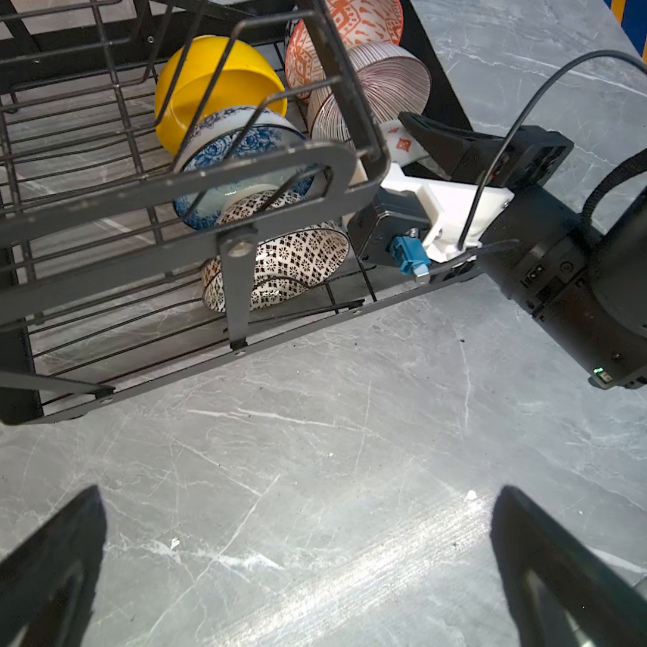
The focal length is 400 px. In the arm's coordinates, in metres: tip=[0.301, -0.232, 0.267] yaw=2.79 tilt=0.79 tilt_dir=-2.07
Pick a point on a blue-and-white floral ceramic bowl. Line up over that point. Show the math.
Blue-and-white floral ceramic bowl: at (210, 142)
Going straight down, the gripper lands at: (252, 448)
Offset right in the picture ~ -0.040 m
Offset up in the picture ~ 0.188 m
Picture right, in the arm's axes = (cos(yaw), sin(yaw)) = (cos(2.79), sin(2.79)) = (-0.939, 0.344)
Picture up, in the arm's axes = (-sin(yaw), cos(yaw)) = (-0.344, -0.939)
Move = offset right * picture right + offset up * picture up = -0.040 * (-0.939, 0.344) + 0.188 * (-0.344, -0.939) = (-0.027, -0.190) m
Goal = tip + move = (0.301, -0.232) + (-0.027, -0.190) = (0.274, -0.422) m
Distance to move = sqrt((-0.027)**2 + (-0.190)**2) = 0.192 m
Lined up before moving (within 0.02 m)? 0.192 >= 0.02, so no
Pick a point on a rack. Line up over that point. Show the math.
Rack: at (55, 186)
Going straight down, the gripper lands at: (252, 448)
Offset right in the picture ~ -0.186 m
Offset up in the picture ~ 0.210 m
Picture right, in the arm's axes = (cos(yaw), sin(yaw)) = (cos(2.79), sin(2.79)) = (-0.939, 0.344)
Picture up, in the arm's axes = (-sin(yaw), cos(yaw)) = (-0.344, -0.939)
Move = offset right * picture right + offset up * picture up = -0.186 * (-0.939, 0.344) + 0.210 * (-0.344, -0.939) = (0.102, -0.261) m
Goal = tip + move = (0.301, -0.232) + (0.102, -0.261) = (0.403, -0.493) m
Distance to move = sqrt(0.102**2 + (-0.261)**2) = 0.280 m
Lined up before moving (within 0.02 m)? 0.280 >= 0.02, so no
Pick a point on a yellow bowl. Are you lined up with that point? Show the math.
Yellow bowl: at (250, 82)
Going straight down, the gripper lands at: (252, 448)
Offset right in the picture ~ -0.015 m
Offset up in the picture ~ 0.254 m
Picture right, in the arm's axes = (cos(yaw), sin(yaw)) = (cos(2.79), sin(2.79)) = (-0.939, 0.344)
Picture up, in the arm's axes = (-sin(yaw), cos(yaw)) = (-0.344, -0.939)
Move = offset right * picture right + offset up * picture up = -0.015 * (-0.939, 0.344) + 0.254 * (-0.344, -0.939) = (-0.073, -0.244) m
Goal = tip + move = (0.301, -0.232) + (-0.073, -0.244) = (0.228, -0.476) m
Distance to move = sqrt((-0.073)**2 + (-0.244)**2) = 0.255 m
Lined up (within 0.02 m)? 0.255 >= 0.02, so no
